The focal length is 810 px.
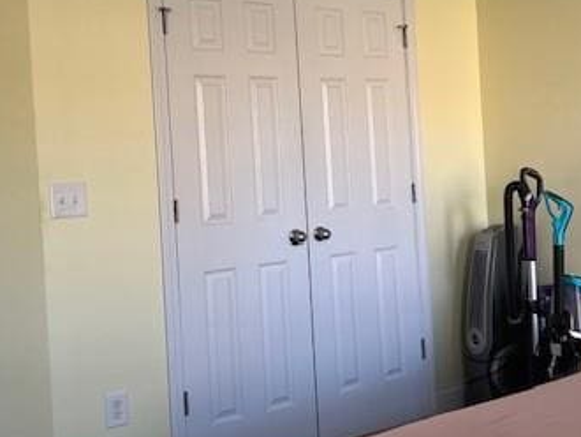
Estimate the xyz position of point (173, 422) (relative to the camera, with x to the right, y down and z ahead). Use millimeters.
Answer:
(-442, 772, 3194)

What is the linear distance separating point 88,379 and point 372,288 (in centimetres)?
129

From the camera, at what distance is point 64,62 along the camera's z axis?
2937 mm

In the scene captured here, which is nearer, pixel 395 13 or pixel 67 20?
pixel 67 20

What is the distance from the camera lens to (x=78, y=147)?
297 centimetres

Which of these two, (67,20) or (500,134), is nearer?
(67,20)

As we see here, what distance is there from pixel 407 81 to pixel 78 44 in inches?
60.1

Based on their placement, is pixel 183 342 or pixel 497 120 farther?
pixel 497 120

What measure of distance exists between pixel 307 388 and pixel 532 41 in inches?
73.7

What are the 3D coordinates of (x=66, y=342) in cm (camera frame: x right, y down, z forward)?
(-79, 44, 297)

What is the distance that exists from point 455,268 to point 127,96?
70.8 inches

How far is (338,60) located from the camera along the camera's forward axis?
3546 millimetres

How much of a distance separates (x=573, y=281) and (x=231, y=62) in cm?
167

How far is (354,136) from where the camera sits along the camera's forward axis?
3.59 metres

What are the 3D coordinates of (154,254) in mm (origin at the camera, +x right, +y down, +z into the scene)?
(-512, 133, 3132)

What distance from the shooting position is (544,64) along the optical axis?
3.62 metres

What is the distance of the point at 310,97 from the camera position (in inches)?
137

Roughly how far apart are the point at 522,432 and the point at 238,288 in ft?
5.10

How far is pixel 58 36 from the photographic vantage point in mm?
2923

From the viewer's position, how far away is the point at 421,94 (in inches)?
149

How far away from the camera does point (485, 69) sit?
12.9 feet
